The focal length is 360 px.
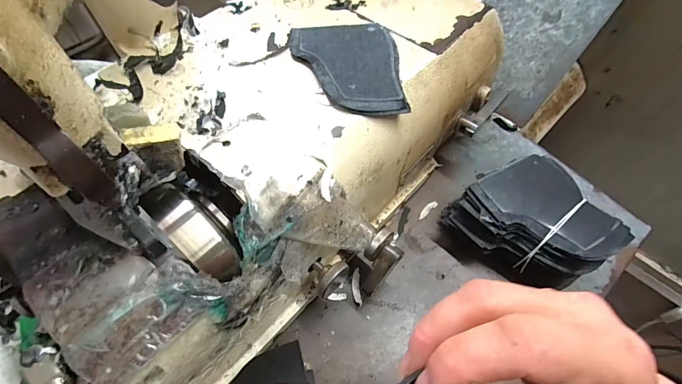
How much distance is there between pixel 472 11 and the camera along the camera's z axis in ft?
1.204

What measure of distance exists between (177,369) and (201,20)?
1.009ft

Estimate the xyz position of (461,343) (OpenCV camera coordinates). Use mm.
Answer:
(43, 54, 128)

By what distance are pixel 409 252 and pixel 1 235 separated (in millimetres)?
326

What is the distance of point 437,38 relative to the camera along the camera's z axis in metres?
0.342

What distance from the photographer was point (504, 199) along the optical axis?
337mm

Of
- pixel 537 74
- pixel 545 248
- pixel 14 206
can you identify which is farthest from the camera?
pixel 537 74

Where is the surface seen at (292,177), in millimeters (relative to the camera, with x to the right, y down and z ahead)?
(-35, -10, 259)

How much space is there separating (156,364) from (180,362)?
0.017 metres

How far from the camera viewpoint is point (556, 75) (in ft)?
1.436

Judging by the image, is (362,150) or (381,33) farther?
(381,33)

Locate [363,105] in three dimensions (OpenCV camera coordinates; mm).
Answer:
(18, -70, 288)

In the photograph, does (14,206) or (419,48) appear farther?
(419,48)

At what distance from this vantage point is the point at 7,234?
0.741ft

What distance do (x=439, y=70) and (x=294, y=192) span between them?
0.604 feet

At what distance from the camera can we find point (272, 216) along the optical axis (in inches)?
9.76

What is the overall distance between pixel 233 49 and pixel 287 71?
0.199 ft

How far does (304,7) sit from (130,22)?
162 mm

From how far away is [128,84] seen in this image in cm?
30.5

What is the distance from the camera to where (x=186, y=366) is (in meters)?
0.236

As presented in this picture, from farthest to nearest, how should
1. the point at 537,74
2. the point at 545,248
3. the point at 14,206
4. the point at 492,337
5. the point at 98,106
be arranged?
the point at 537,74 > the point at 545,248 > the point at 14,206 > the point at 98,106 > the point at 492,337

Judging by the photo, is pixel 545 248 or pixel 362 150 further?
pixel 545 248

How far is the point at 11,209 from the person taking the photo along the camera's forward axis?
0.775ft
